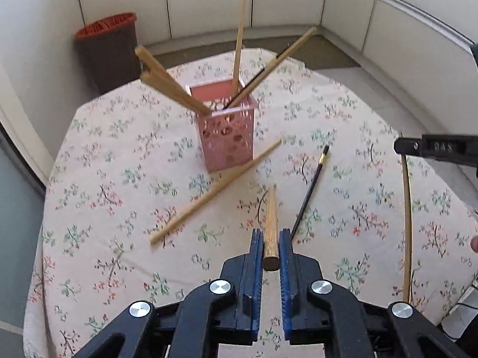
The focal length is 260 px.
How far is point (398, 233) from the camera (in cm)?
31.0
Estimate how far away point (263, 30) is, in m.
1.215
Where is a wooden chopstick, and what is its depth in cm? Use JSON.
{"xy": [236, 171], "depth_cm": 35.3}
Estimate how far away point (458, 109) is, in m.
0.677
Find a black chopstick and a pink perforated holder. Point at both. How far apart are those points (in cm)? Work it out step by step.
Black chopstick: pixel (309, 194), depth ≈ 33.8 cm
Pink perforated holder: pixel (225, 131), depth ≈ 31.0 cm
Difference across the image ≈ 13.1 cm
Depth difference = 33.8 - 31.0 = 2.8 cm
Distance = sqrt(difference across the image^2 + depth difference^2) = sqrt(13.1^2 + 2.8^2) = 13.4 cm
